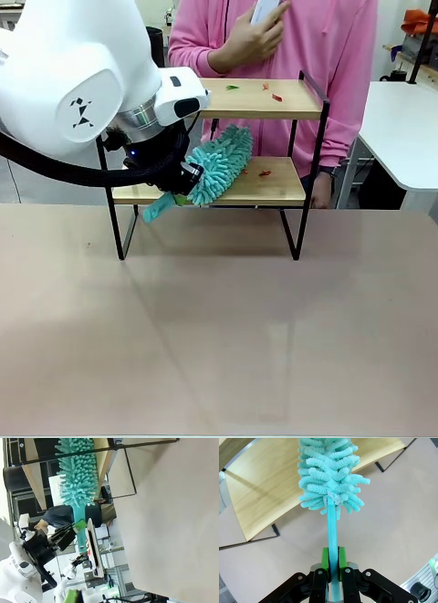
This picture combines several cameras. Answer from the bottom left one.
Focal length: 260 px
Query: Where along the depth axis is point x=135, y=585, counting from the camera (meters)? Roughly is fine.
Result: 1.20 m
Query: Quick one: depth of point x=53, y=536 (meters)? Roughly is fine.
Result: 0.72 m
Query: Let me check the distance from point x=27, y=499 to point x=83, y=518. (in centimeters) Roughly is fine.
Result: 509 cm
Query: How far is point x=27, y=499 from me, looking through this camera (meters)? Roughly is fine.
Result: 5.47 m
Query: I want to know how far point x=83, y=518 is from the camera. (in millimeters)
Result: 708 mm
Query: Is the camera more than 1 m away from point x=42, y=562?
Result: no
